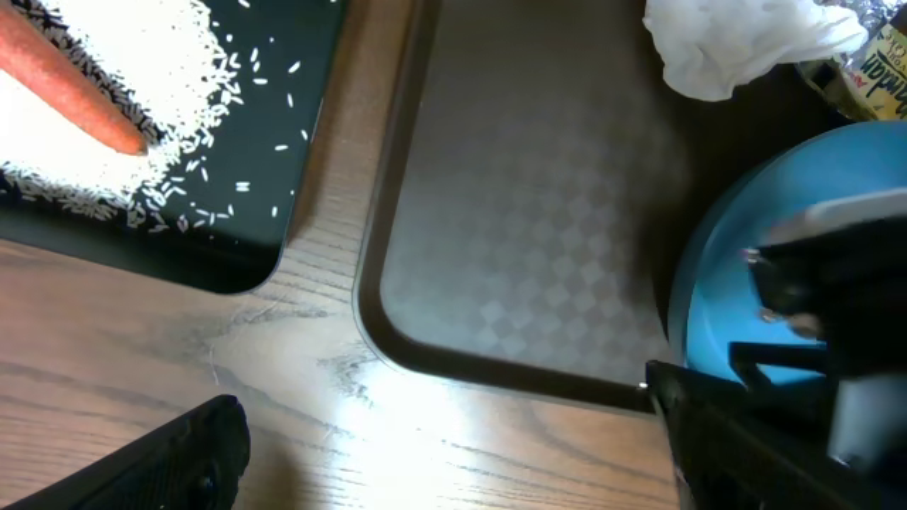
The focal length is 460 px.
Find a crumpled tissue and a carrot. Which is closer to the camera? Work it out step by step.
Crumpled tissue: at (737, 41), depth ≈ 24.2 cm
Carrot: at (64, 71), depth ≈ 21.4 cm
Depths: 21.4 < 24.2
Closer to the camera: carrot
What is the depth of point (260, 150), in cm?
24.6
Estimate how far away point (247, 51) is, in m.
0.236
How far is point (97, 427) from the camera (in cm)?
26.8
